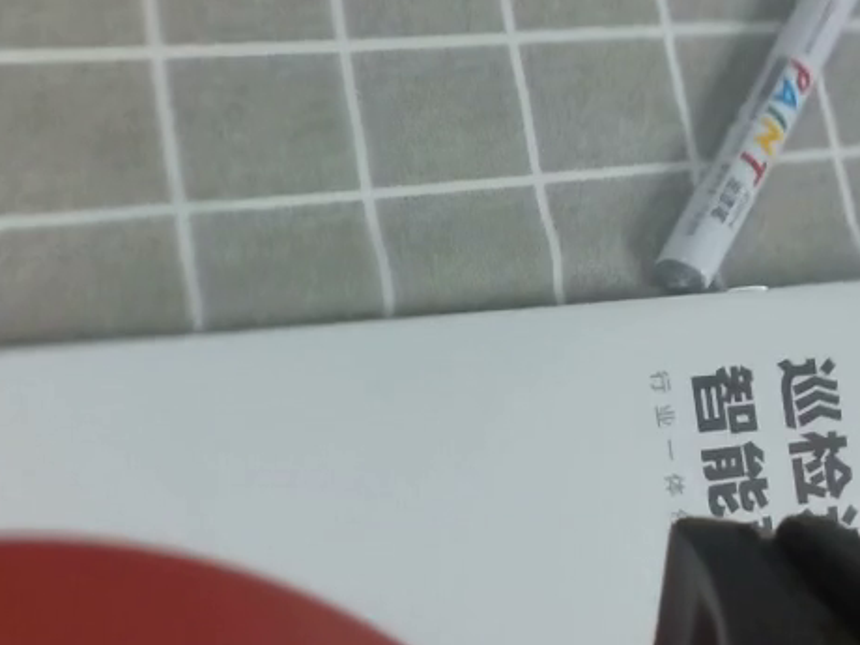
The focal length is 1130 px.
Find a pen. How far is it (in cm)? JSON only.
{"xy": [711, 223], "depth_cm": 29.7}
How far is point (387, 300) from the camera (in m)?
0.282
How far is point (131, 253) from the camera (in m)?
0.267
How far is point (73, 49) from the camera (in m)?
0.273
